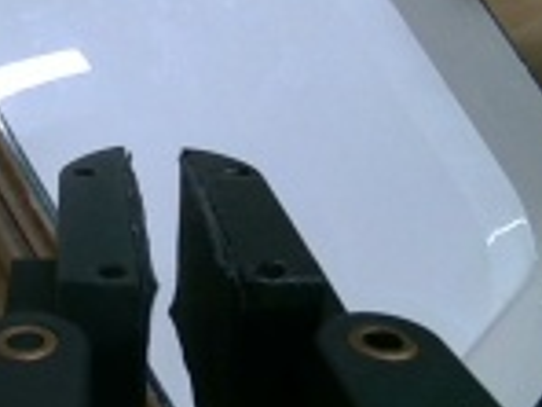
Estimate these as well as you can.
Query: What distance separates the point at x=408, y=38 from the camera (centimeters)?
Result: Around 22.6 cm.
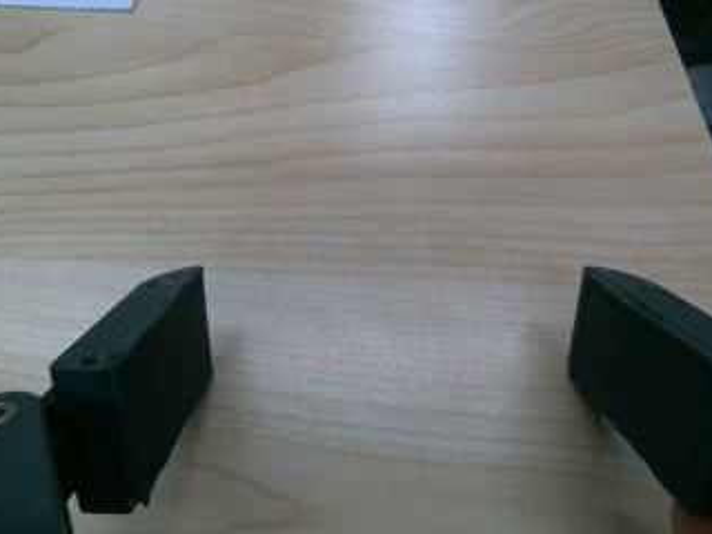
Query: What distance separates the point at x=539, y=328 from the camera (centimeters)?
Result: Around 10.9 cm.
